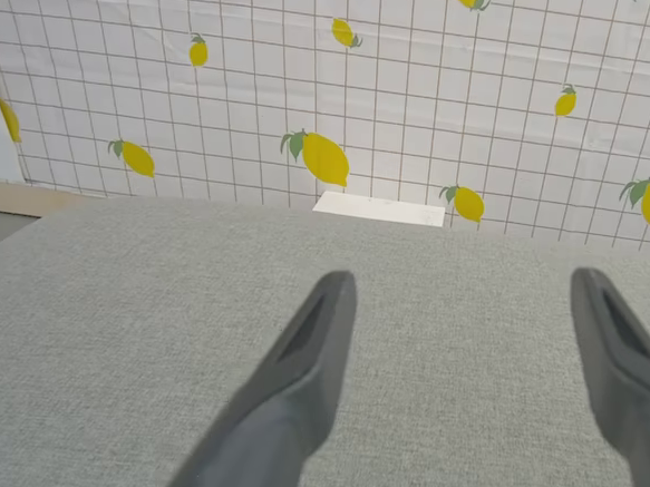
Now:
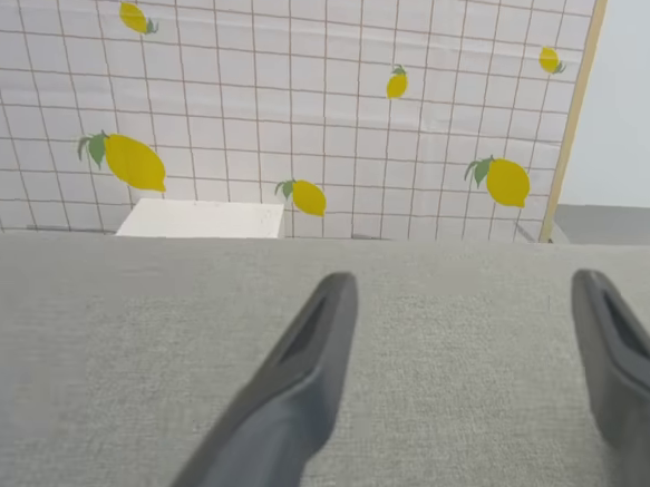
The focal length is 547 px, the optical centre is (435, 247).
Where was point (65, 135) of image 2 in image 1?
[272, 131]
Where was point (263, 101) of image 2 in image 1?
[441, 112]
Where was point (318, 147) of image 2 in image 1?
[484, 157]
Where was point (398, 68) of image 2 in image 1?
[569, 88]
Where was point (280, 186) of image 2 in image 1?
[444, 191]
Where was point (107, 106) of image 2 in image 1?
[310, 108]
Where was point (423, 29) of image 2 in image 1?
[598, 52]
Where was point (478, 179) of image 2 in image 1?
[633, 200]
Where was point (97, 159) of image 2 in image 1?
[295, 154]
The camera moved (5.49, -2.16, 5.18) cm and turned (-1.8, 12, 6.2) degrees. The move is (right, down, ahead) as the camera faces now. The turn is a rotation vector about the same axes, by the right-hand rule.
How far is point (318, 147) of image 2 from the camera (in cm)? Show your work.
Same point in image 1: (484, 157)
Lens distortion: small
Corrected for the turn = (484, 157) rotated by (1.8, -12, -6.2) degrees = (358, 140)
Parallax in x = 358 - 318 = 40 px
Pixels from centre = 358 - 435 = -77 px
Depth = (focal length · move right - pixels from centre · move ahead) / parallax = (547 · 5.49 - (-77) · 5.18) / 40 = (3003.03 - (-398.86)) / 40 = 3401.89 / 40 = 85.0 cm
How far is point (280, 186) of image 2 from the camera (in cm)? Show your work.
Same point in image 1: (444, 191)
Lens distortion: small
Corrected for the turn = (444, 191) rotated by (1.8, -12, -6.2) degrees = (321, 178)
Parallax in x = 321 - 280 = 41 px
Pixels from centre = 321 - 435 = -114 px
Depth = (focal length · move right - pixels from centre · move ahead) / parallax = (547 · 5.49 - (-114) · 5.18) / 41 = (3003.03 - (-590.52)) / 41 = 3593.55 / 41 = 87.6 cm
